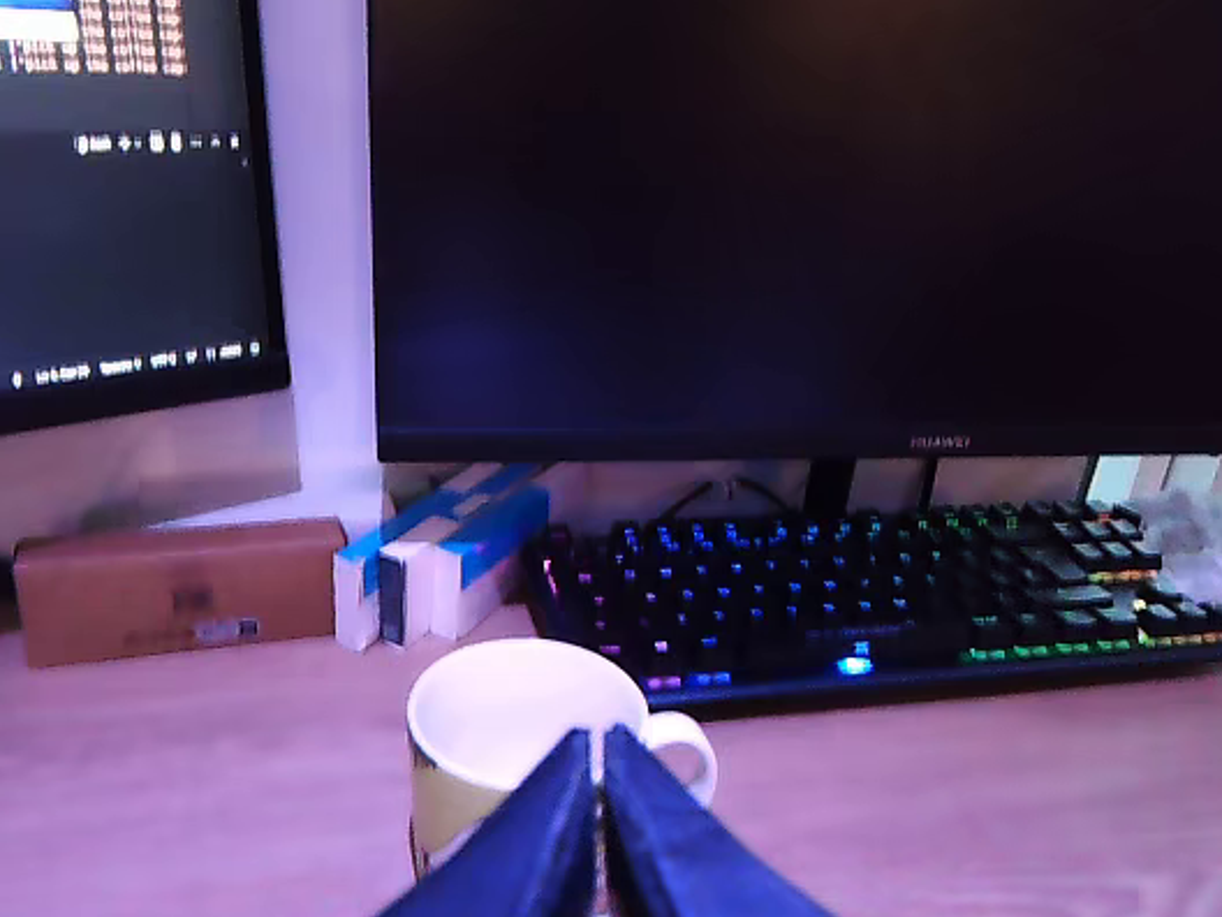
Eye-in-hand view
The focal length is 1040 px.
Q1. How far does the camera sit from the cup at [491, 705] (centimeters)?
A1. 38.8cm

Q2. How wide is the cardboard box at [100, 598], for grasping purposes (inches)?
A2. 2.2in

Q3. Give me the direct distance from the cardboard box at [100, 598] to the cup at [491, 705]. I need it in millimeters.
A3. 210mm

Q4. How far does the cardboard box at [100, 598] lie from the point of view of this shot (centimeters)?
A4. 48.2cm

